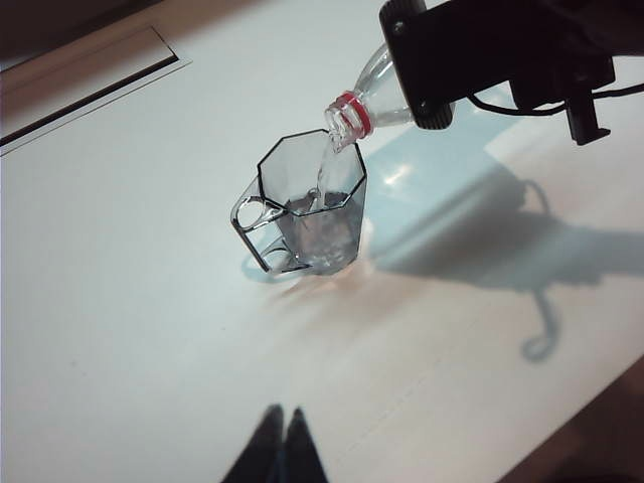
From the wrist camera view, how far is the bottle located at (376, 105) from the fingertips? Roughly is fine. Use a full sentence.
Measured at the fingertips, my distance to the bottle located at (376, 105) is 234 millimetres.
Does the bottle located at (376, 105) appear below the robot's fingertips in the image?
No.
